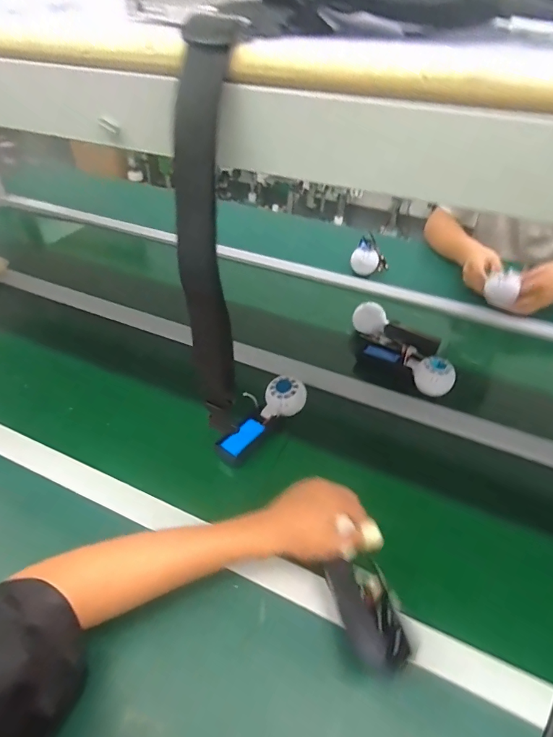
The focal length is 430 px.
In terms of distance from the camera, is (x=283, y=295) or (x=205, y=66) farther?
(x=283, y=295)

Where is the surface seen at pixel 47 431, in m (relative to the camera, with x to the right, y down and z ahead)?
(-0.352, 0.098, 0.657)

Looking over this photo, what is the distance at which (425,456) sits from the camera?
81.6 centimetres

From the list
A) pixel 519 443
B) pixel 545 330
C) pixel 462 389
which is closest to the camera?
pixel 519 443

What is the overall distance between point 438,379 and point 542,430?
62.2 centimetres

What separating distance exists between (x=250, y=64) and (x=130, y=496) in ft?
3.119

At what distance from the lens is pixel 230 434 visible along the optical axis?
2.074 feet

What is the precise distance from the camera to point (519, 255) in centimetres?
109.0

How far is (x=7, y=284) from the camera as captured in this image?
38.50 inches

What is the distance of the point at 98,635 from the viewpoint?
0.417 metres

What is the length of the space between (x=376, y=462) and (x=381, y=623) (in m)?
0.442

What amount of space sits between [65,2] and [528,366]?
103.4 centimetres

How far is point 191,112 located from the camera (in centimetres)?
22.2

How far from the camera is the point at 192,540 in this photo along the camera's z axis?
447mm

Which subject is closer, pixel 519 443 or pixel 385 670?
pixel 385 670

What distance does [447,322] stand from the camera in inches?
39.77

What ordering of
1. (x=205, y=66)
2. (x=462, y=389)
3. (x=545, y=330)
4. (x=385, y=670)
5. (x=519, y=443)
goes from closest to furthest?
(x=205, y=66) → (x=385, y=670) → (x=519, y=443) → (x=545, y=330) → (x=462, y=389)

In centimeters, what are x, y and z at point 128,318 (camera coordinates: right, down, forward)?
(-38.3, -13.0, 110.6)

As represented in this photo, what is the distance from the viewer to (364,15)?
250 mm

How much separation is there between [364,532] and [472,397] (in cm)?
89.1

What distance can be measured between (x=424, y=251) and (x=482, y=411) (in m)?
0.489

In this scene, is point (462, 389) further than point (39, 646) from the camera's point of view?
Yes

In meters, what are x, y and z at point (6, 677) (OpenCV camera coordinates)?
(-0.195, 0.224, 0.307)
